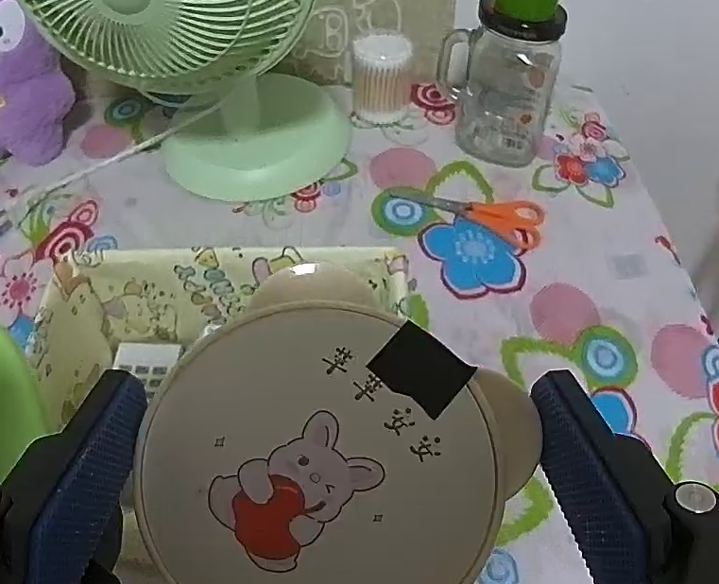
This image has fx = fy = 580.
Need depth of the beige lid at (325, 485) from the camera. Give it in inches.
About 4.3 inches.
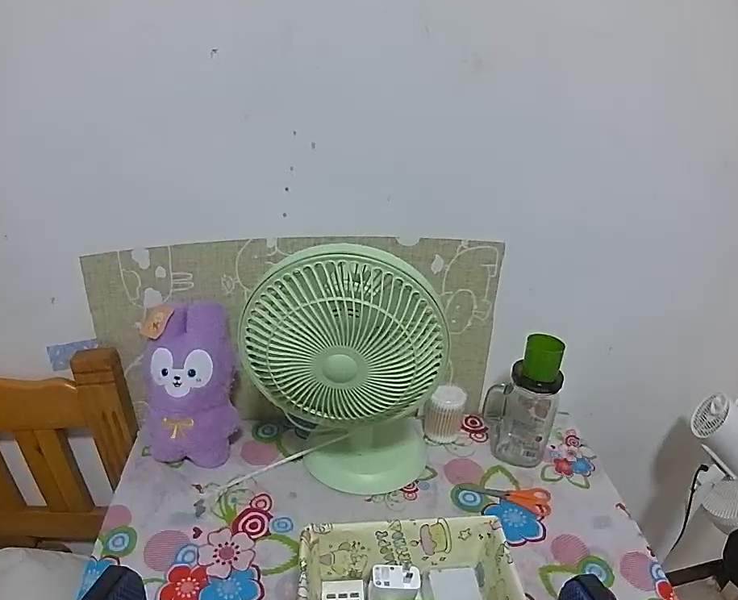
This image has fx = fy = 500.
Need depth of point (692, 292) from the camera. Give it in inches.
About 29.8 inches.
